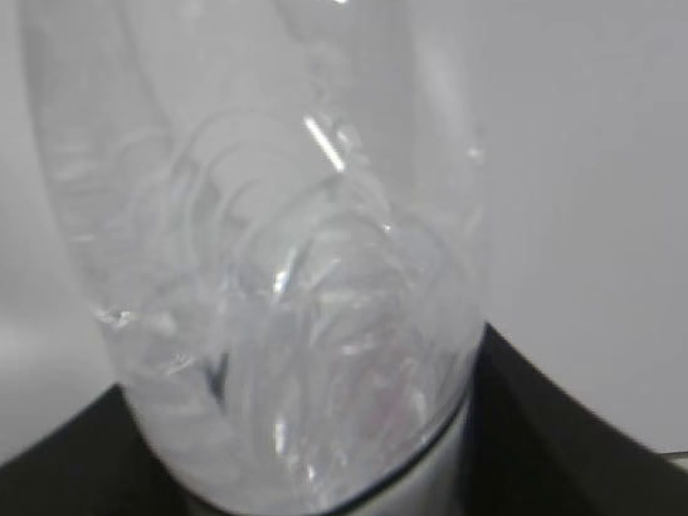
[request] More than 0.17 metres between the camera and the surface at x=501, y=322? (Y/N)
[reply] Y.
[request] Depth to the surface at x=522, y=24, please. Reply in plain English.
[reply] Looks like 0.331 metres.
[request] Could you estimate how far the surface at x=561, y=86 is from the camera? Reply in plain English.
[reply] Looks like 0.325 metres.
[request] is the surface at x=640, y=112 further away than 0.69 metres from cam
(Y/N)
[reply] N.
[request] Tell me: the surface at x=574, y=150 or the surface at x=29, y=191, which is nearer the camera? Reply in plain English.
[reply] Looks like the surface at x=29, y=191.
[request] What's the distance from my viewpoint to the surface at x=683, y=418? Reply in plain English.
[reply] Close to 0.297 metres.
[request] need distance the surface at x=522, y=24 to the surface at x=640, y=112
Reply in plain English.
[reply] That's roughly 0.077 metres.
